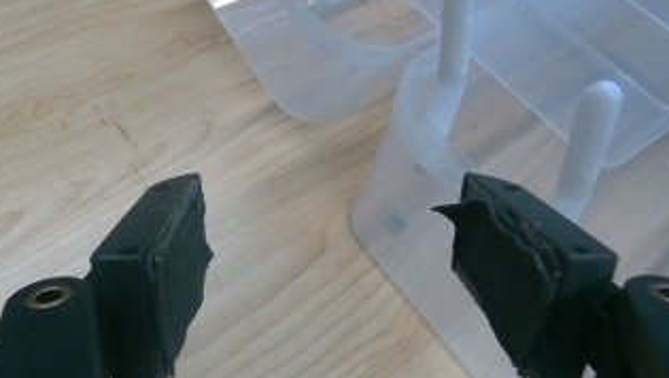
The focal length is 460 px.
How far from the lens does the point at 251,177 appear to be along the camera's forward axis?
0.27 meters

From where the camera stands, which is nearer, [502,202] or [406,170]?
[502,202]

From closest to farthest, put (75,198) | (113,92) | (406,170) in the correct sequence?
1. (406,170)
2. (75,198)
3. (113,92)

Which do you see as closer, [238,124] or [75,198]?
[75,198]

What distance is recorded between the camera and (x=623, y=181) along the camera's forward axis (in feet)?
1.11

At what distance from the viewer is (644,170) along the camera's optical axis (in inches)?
13.75

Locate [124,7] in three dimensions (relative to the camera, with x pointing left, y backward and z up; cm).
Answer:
(14.8, -31.9, 12.7)

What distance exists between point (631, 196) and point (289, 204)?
240 millimetres

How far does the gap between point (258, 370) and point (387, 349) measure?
0.220 feet

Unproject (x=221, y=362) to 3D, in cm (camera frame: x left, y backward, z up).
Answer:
(5.4, -21.2, -8.3)

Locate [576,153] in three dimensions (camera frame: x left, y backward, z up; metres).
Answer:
(-0.077, -0.154, 0.011)

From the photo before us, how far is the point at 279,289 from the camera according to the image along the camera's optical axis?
0.781ft

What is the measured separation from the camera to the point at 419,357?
9.31 inches

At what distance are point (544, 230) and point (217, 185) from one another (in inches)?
8.08

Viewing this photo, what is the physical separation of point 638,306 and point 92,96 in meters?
0.29

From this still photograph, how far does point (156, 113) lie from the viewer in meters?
0.28

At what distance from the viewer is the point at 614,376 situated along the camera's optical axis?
7.3 cm

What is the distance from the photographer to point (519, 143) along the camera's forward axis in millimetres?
335

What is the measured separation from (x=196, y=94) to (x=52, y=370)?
258 millimetres

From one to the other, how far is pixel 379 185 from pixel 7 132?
0.21 m

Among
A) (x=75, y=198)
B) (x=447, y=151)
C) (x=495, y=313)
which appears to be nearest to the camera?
(x=495, y=313)

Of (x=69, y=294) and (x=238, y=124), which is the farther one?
(x=238, y=124)

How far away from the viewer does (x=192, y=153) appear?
0.27 m
